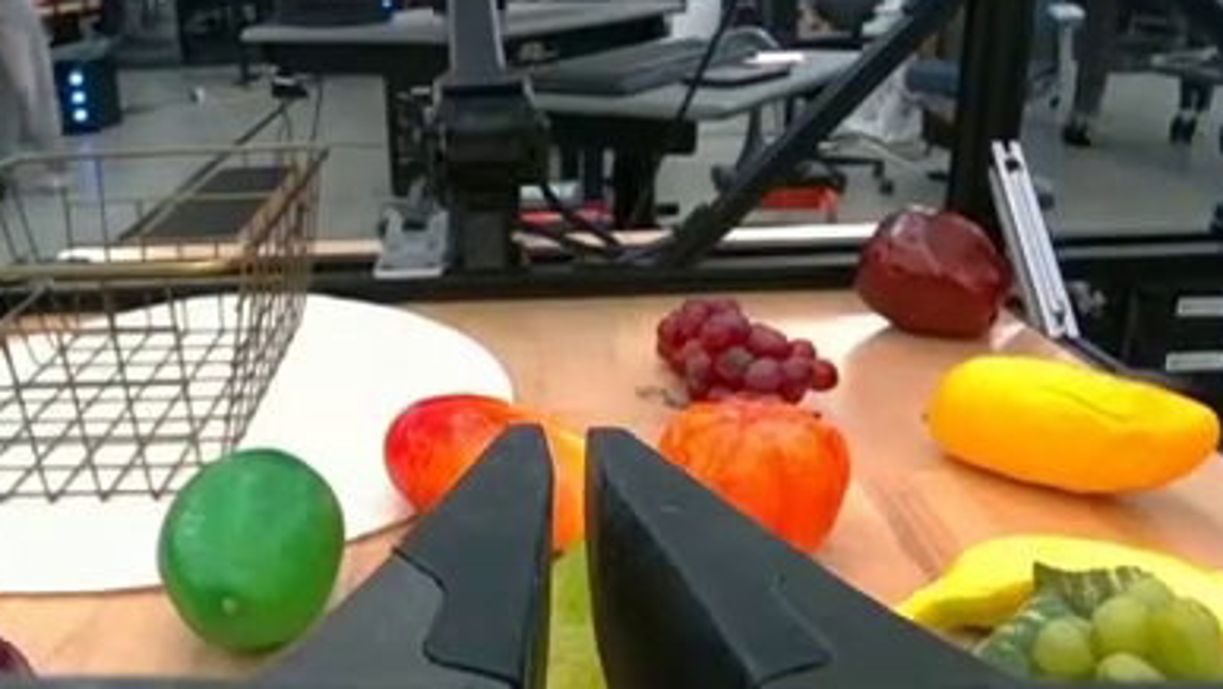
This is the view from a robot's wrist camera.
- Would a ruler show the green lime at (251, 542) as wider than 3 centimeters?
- yes
